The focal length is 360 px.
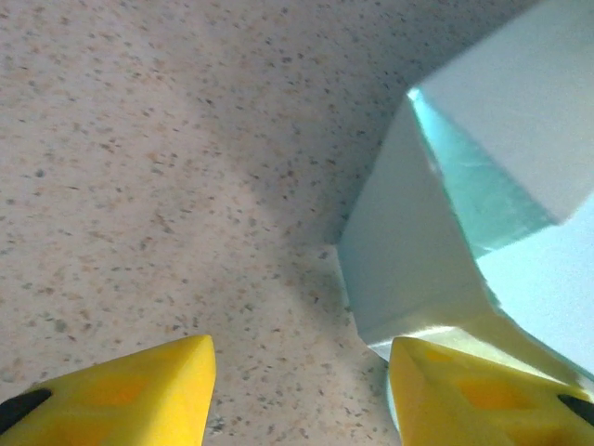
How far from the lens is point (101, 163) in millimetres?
154

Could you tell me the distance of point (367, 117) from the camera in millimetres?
182

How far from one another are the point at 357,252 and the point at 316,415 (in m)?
0.072

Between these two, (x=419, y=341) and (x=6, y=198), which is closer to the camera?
(x=419, y=341)

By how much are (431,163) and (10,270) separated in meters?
0.158

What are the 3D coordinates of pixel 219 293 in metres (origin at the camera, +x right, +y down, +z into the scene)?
(-0.033, 0.030, 0.153)

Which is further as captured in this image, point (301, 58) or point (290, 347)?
point (301, 58)

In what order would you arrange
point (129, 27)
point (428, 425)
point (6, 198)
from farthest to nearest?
point (129, 27), point (6, 198), point (428, 425)

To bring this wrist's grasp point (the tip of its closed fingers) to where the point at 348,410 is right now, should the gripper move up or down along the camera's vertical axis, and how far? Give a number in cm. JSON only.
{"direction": "down", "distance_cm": 4.6}

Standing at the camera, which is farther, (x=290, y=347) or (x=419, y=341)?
(x=290, y=347)

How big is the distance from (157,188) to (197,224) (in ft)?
0.077

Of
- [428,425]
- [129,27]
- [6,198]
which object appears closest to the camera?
[428,425]

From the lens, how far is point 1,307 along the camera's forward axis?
0.137m

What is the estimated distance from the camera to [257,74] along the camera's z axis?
17.5 cm

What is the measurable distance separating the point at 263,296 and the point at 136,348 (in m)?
0.054

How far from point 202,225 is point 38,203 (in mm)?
66

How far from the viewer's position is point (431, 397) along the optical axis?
6.6 centimetres

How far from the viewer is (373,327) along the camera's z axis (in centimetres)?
13.9

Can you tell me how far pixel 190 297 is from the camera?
15.1 centimetres

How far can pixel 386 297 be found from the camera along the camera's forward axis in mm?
120

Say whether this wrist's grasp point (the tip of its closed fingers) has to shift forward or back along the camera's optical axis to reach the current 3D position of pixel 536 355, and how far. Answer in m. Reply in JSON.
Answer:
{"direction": "back", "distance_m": 0.019}

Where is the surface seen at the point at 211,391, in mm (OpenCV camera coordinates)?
(-22, 44, 93)

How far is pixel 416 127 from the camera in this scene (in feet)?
0.255

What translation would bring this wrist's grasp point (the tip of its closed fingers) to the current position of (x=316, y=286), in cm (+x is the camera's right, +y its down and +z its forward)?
(0.8, -0.6, 6.8)

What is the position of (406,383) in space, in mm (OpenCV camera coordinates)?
(25, 36, 80)

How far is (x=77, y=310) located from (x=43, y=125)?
8.0cm

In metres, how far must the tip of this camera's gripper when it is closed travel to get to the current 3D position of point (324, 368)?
0.069
